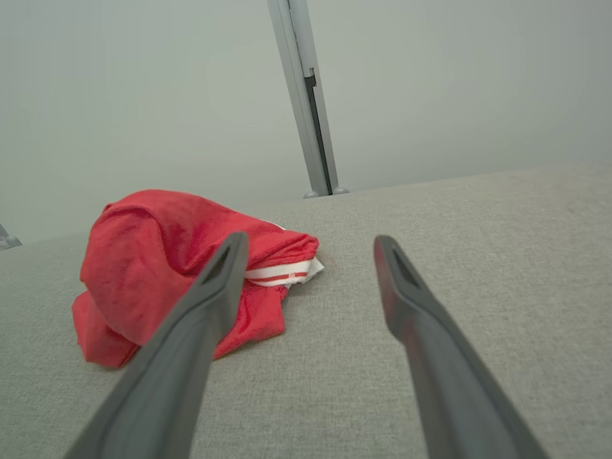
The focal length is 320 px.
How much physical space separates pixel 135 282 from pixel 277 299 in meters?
0.10

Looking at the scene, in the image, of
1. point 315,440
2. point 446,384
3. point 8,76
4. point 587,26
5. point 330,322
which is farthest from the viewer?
point 8,76

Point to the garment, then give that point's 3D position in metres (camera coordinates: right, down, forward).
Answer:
(159, 261), at (-0.089, 0.019, 0.196)

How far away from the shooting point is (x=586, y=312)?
0.639ft

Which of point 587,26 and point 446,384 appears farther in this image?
point 587,26

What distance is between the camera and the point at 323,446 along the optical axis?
0.17m

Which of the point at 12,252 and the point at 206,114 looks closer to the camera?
the point at 12,252

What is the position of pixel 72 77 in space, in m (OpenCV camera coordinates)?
(-0.500, -0.326, 0.671)

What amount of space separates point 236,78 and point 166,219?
20.43 inches

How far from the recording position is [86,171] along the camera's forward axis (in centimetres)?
79.6

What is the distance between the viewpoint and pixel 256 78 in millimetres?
621

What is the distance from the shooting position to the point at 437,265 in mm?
258

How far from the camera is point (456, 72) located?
1.847 feet

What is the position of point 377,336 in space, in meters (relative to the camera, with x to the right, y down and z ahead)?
(0.049, 0.072, 0.214)

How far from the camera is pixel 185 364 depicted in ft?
0.21

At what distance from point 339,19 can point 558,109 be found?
44.0 centimetres

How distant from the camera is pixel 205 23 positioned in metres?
0.58

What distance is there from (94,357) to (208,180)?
1.898ft
